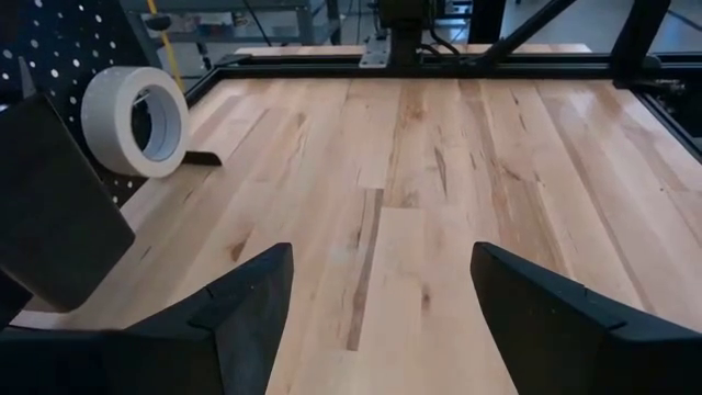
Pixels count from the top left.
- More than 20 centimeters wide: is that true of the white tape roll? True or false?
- false
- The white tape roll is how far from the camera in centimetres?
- 32.8 centimeters
